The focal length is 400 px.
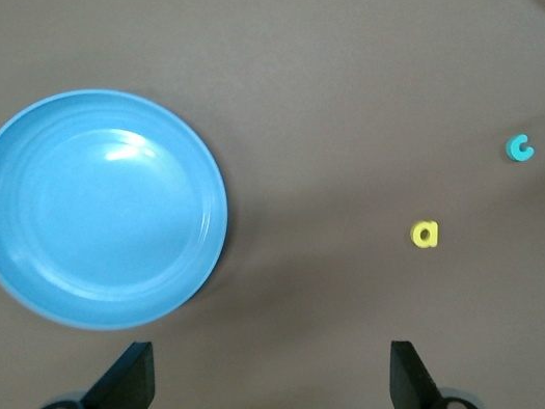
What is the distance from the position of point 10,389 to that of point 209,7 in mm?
379

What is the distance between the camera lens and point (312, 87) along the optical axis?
0.354 m

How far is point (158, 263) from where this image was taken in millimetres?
363

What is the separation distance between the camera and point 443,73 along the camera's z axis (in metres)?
0.360

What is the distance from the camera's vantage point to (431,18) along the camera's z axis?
1.156 ft

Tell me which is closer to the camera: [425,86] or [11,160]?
[11,160]

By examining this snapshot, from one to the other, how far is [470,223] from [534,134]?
0.108 m

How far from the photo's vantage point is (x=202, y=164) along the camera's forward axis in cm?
34.4

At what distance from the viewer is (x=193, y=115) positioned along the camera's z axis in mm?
351

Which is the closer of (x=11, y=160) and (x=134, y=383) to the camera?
(x=134, y=383)

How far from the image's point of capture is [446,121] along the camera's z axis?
368mm

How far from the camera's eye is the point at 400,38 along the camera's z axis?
353 mm

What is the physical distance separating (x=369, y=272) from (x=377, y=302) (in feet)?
0.106

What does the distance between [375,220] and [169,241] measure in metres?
0.189

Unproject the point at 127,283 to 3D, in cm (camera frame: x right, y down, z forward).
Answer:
(-12.8, 7.0, 36.3)

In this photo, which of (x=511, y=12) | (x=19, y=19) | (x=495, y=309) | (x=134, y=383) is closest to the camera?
(x=134, y=383)

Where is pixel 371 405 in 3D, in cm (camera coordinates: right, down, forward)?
(10.0, 20.4, 40.4)

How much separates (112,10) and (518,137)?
381mm

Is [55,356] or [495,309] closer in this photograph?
[55,356]

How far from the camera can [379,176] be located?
37.1cm

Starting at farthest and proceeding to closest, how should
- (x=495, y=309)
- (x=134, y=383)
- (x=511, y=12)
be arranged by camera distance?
(x=495, y=309) > (x=511, y=12) > (x=134, y=383)

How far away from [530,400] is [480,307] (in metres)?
0.128

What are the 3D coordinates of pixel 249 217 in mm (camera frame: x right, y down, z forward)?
(-20, 12, 368)
